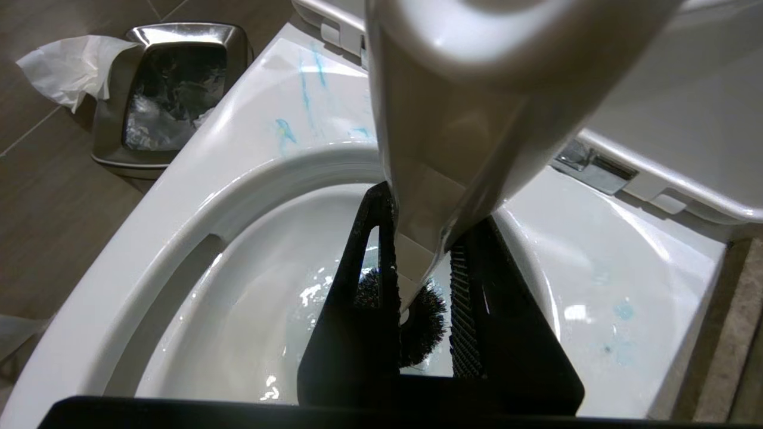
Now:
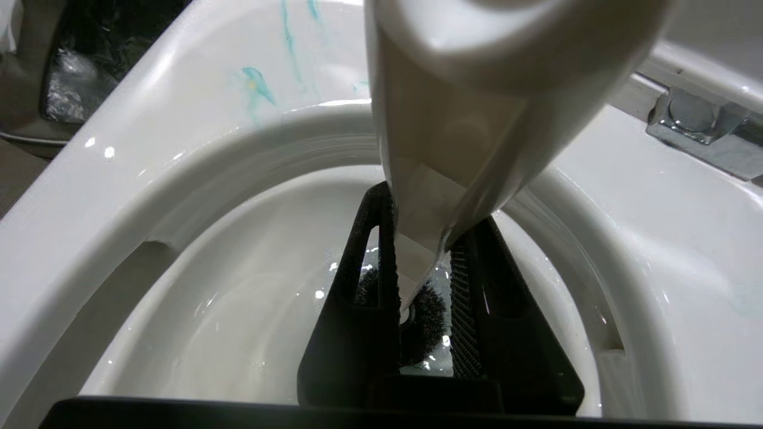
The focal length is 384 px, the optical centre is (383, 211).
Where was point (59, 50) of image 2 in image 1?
[134, 96]
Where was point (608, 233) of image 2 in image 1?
[514, 229]
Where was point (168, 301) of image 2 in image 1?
[219, 278]
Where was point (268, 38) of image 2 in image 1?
[292, 99]
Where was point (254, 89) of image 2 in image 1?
[283, 133]
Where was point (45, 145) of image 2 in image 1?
[125, 167]
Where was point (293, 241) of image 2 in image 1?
[307, 239]
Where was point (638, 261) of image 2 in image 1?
[532, 248]
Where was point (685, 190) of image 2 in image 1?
[568, 202]
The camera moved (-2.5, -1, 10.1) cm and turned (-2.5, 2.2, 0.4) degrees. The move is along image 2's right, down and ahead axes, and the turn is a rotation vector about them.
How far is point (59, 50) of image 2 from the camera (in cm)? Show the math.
In image 1: (134, 96)
Lens distortion: small
Without the rotation = (134, 96) rotated by (2.5, -2.2, -0.4) degrees = (108, 76)
Shift in x = 108 - 59 = 49 px
Pixels from centre = 108 - 383 = -275 px
Depth = (focal length * move right - pixels from centre * move ahead) / shift = (384 * (-2.5) - (-275) * 10.1) / 49 = (-960 - (-2777.5)) / 49 = 1817.5 / 49 = 37.1 cm
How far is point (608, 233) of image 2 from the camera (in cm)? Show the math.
In image 1: (514, 229)
Lens distortion: small
Without the rotation = (514, 229) rotated by (2.5, -2.2, -0.4) degrees = (498, 211)
Shift in x = 498 - 608 = -110 px
Pixels from centre = 498 - 383 = 115 px
Depth = (focal length * move right - pixels from centre * move ahead) / shift = (384 * (-2.5) - 115 * 10.1) / (-110) = (-960 - 1161.5) / (-110) = -2121.5 / (-110) = 19.3 cm
